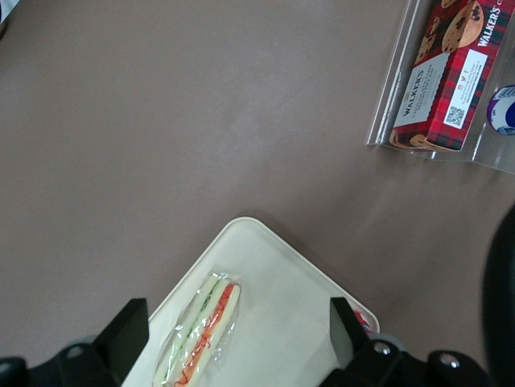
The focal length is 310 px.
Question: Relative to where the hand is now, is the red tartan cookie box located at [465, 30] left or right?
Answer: right

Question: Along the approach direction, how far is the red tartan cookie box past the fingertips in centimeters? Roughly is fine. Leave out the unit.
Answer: 16

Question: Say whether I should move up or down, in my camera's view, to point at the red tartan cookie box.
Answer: up

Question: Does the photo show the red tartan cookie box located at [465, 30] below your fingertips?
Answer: no

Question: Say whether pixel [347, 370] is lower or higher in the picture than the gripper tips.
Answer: lower

